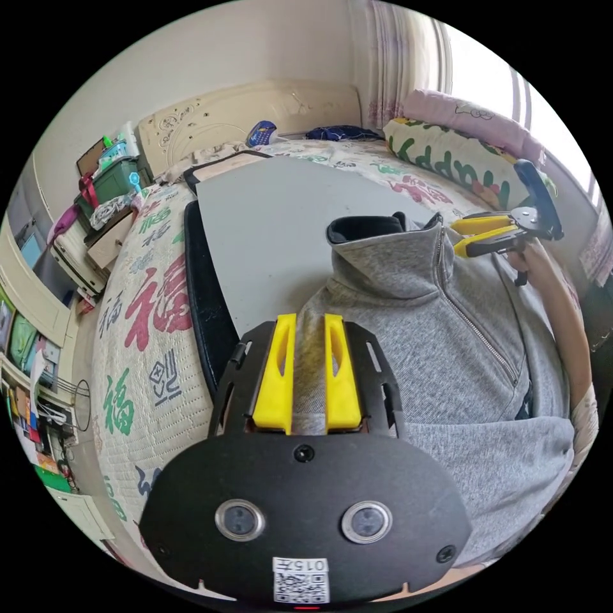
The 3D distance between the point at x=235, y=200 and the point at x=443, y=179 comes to 39.2 inches.
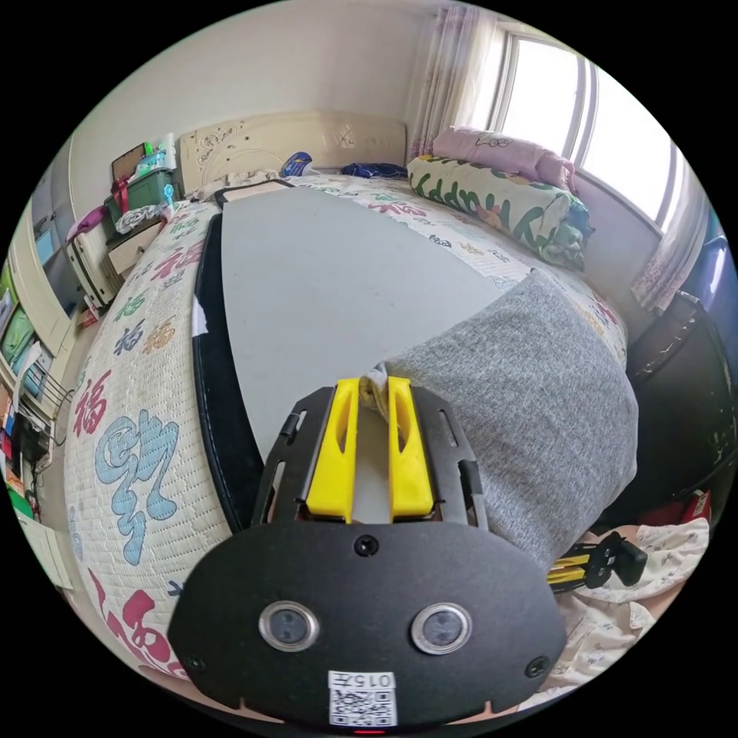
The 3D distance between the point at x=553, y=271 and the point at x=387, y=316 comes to 36.2 inches.
